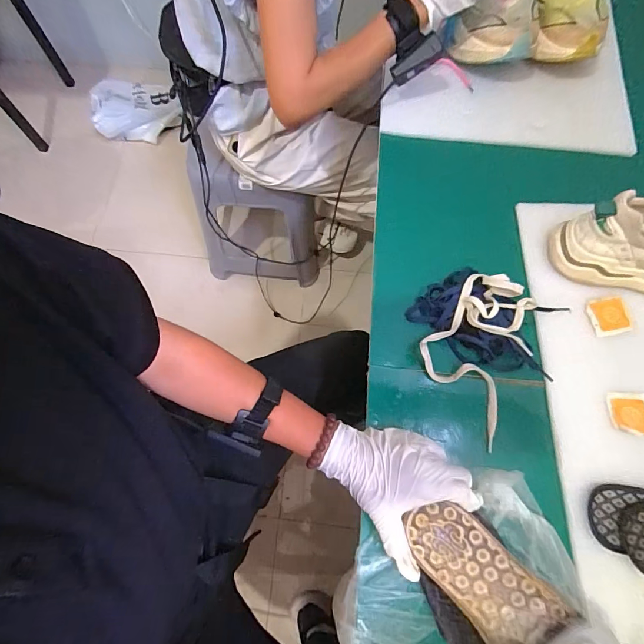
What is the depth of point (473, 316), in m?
0.42
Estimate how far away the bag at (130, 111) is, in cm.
152.3
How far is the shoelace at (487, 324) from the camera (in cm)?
46.4
